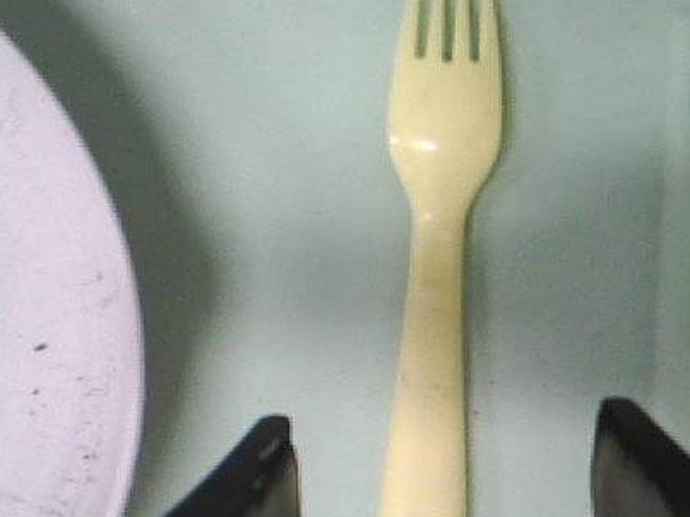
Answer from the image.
<question>how far is the plate seen at column 19, row 314 off the gripper centerline, left or right? Report lengths in centimeters. No need to be exact.</question>
<answer>10 cm left</answer>
<question>Which way, up or down in its own camera frame, should the end effector shift to point directly at the fork seen at column 444, row 91?</question>
<answer>up</answer>
<question>In the direction the fingers point, how far is the fork seen at column 444, row 91 ahead of the jaws? Report lengths in centimeters. No need to be exact.</question>
<answer>9 cm</answer>
<question>how far ahead of the gripper tips is the plate seen at column 19, row 314 along its axis
Report lengths in centimeters. No need to be exact.</question>
<answer>8 cm</answer>
